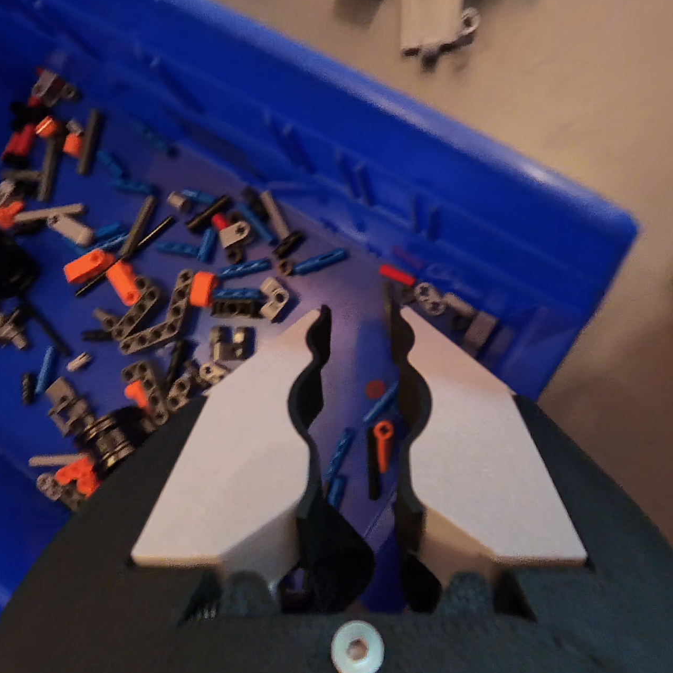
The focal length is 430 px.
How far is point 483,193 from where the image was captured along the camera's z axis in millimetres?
92

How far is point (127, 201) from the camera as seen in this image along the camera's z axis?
8.68 inches

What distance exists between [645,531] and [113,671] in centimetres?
7.5

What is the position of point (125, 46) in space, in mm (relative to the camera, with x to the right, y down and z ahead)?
(-64, -89, 140)

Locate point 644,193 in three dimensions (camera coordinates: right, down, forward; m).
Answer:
(0.124, -0.057, 0.165)

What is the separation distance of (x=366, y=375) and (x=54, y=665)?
14.5cm

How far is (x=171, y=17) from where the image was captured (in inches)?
4.20

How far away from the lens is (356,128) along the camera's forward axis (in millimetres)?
101

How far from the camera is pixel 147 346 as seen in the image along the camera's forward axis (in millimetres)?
207

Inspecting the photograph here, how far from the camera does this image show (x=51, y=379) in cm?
22.7

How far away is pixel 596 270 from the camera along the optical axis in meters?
0.092

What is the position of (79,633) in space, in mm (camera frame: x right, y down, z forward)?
(-32, 38, 55)

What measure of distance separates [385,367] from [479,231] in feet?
0.287

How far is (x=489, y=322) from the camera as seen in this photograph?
0.545ft

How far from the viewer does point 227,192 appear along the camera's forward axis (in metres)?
0.207
